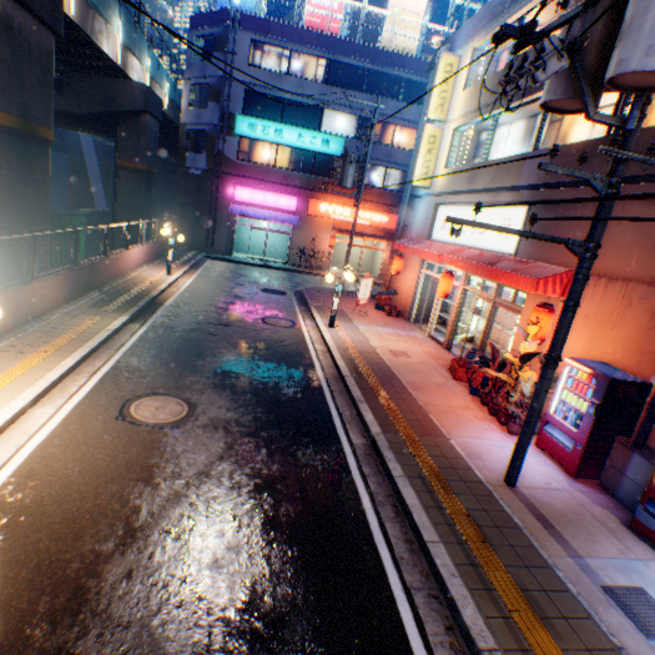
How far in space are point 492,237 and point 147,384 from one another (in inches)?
443

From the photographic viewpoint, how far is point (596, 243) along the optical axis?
6051 mm

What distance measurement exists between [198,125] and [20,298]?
2297 centimetres

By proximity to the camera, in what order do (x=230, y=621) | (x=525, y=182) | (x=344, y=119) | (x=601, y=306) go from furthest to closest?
(x=344, y=119) → (x=525, y=182) → (x=601, y=306) → (x=230, y=621)

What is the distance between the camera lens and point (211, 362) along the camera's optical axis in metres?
10.4

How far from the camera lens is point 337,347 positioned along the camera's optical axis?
42.5 ft

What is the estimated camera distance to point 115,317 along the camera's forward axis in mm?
11719

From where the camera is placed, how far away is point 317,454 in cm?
727

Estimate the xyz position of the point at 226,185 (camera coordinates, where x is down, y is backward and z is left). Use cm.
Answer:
(-1021, -2827, 728)

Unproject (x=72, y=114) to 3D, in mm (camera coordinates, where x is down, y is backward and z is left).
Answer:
(-11782, -21433, 14068)

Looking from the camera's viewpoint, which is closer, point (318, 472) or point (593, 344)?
point (318, 472)

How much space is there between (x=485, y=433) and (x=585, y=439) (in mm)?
1907

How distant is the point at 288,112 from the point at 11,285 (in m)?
24.3

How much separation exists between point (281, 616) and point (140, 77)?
2720 cm

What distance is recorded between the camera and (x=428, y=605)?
4735 mm

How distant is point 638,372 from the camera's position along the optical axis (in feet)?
25.3

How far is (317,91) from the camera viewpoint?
90.2ft

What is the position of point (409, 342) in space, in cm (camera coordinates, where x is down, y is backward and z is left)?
(56, -1524, -310)

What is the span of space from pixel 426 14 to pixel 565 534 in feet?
117

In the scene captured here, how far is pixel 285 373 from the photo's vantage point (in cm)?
1060

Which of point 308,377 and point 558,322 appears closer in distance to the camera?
point 558,322

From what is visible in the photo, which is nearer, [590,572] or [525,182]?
[590,572]

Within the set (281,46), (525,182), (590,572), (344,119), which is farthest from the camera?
(344,119)
